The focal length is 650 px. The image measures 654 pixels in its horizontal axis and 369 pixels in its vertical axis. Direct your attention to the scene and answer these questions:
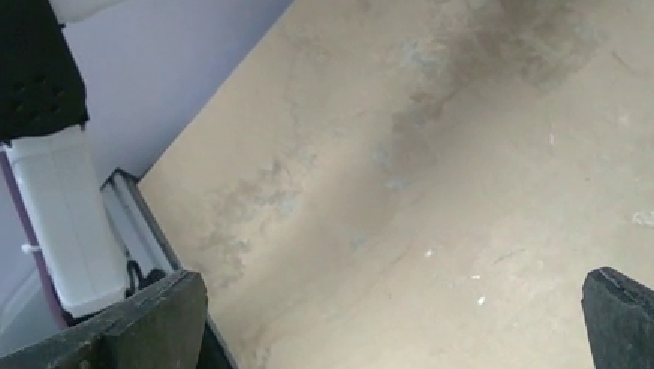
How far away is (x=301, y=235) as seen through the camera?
0.692 meters

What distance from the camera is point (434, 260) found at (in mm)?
584

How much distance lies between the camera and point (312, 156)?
72.9 centimetres

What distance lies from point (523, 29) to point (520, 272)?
0.813 ft

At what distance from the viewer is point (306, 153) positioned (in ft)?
2.411

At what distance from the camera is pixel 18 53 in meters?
0.443

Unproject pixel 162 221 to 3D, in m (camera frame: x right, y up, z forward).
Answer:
(-0.205, -0.048, 0.842)

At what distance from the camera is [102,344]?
102 mm

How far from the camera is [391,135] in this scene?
26.46 inches

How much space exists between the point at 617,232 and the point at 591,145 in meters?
0.083

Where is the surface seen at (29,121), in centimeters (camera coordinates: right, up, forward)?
(-20.2, 4.2, 46.6)

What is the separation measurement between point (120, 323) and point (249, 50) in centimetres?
83.2

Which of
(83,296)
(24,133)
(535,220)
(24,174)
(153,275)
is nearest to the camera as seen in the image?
(24,133)

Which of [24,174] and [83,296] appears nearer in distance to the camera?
[24,174]

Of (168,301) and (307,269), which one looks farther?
(307,269)

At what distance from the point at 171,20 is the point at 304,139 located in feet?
0.796

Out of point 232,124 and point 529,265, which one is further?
point 232,124

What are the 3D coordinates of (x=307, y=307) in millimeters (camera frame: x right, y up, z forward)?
(-18, -123, 651)

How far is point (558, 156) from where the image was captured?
21.64 inches

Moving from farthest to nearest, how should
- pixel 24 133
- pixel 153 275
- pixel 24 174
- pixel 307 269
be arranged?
pixel 153 275, pixel 307 269, pixel 24 174, pixel 24 133

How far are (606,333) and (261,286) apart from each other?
591mm

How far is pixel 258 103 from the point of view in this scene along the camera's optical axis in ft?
2.683

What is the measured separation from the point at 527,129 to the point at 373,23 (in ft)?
0.836
